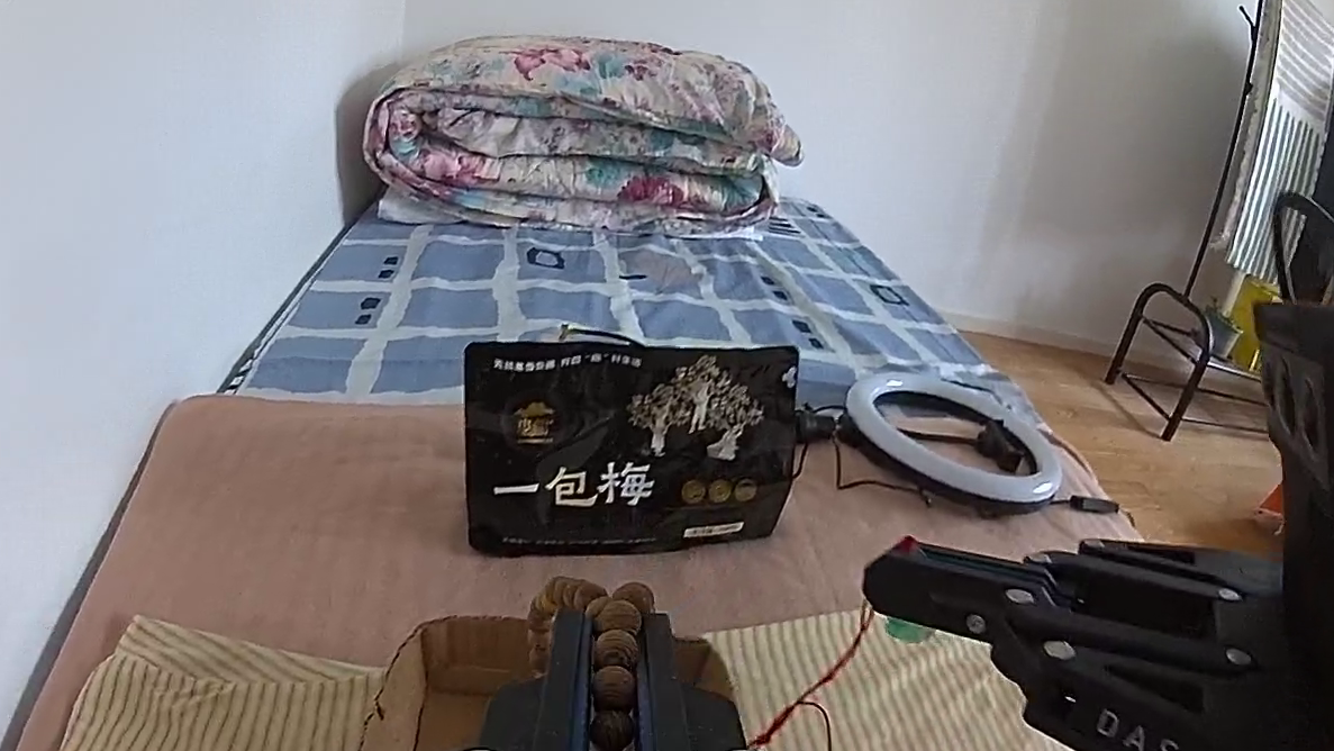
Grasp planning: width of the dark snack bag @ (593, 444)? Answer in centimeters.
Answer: Best guess: 14.9 centimeters.
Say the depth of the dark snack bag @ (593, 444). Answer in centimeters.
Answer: I'd say 46.7 centimeters.
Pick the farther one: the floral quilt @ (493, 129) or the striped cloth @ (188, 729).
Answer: The farther one is the floral quilt.
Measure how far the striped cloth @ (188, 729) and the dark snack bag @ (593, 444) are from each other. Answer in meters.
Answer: About 0.317 meters, straight-line.
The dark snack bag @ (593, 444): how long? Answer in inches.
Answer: Estimated 9.1 inches.
